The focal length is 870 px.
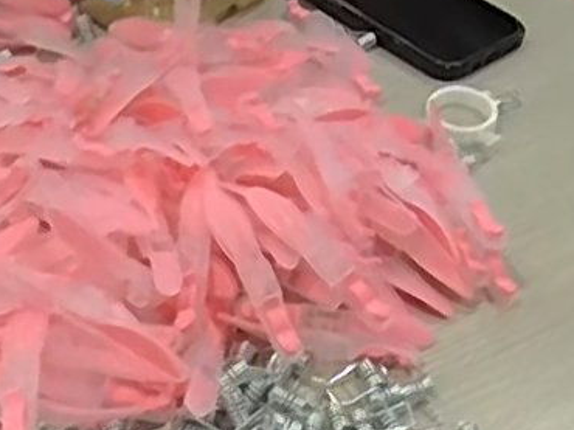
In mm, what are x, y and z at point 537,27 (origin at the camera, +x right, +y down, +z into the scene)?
(151, -111, 529)

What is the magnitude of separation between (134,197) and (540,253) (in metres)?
0.178

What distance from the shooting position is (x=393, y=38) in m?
0.513

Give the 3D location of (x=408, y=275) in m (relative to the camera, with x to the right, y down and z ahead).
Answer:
(0.051, 0.025, 0.360)

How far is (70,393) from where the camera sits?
1.010ft

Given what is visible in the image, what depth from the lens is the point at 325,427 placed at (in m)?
0.309

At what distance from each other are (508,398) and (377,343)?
0.055 meters

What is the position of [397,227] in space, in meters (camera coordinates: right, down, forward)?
(0.047, 0.006, 0.362)

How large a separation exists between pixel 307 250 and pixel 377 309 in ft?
0.121

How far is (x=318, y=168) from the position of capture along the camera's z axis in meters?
0.371

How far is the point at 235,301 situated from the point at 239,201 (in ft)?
0.147

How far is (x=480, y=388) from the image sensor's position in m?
0.327

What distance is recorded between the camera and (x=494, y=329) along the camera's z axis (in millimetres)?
350

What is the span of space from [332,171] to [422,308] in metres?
0.069

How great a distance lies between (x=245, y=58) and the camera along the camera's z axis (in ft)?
1.536

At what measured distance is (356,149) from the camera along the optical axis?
0.389 metres

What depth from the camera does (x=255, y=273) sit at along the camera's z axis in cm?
33.9
